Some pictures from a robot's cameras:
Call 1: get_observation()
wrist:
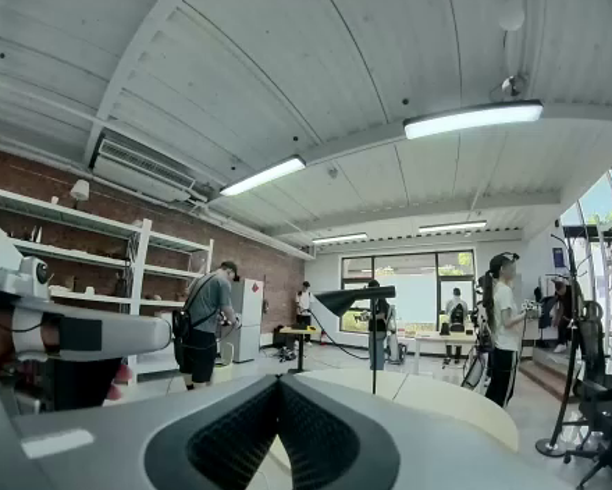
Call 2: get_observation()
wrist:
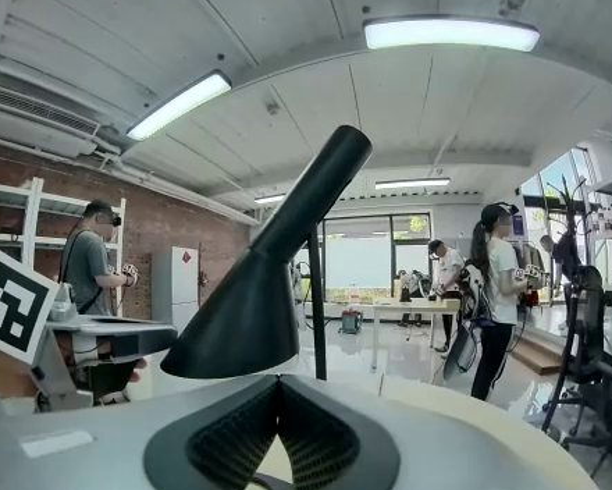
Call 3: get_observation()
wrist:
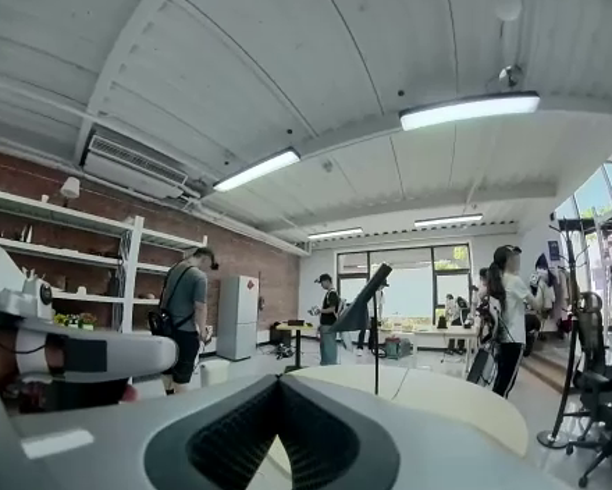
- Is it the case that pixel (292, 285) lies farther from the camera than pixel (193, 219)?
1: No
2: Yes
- 2
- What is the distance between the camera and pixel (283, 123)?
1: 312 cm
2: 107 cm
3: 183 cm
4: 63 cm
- 3
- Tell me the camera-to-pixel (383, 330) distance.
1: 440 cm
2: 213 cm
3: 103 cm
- 1
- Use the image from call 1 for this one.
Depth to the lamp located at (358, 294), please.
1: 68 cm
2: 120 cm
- 1
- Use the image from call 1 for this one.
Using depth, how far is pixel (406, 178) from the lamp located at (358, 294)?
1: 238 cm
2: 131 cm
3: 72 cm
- 1
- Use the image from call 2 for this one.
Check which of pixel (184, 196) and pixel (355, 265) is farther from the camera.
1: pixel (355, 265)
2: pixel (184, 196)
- 1
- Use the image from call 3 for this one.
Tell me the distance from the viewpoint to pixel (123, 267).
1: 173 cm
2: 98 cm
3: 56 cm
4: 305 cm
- 1
